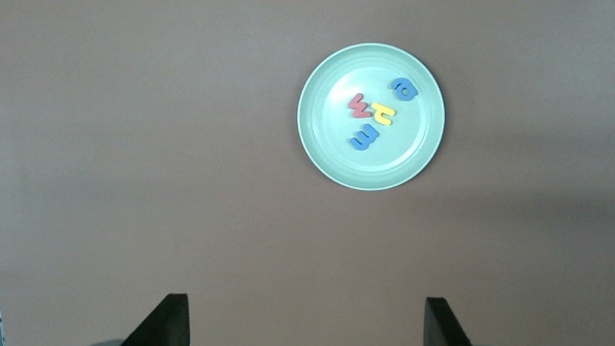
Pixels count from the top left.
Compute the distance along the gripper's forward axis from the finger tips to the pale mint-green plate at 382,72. Around 0.402 metres.
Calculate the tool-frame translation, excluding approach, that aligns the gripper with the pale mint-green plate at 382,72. 0.077 metres to the right, 0.155 metres up.
